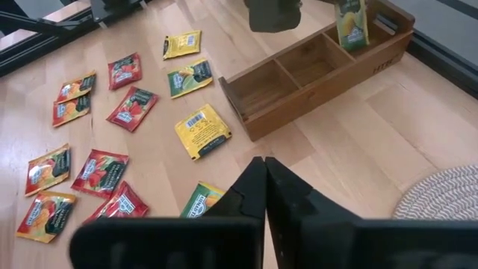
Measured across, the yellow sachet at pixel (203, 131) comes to 6.6 cm.
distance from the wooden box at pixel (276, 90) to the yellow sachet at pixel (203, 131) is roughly 12.1 cm
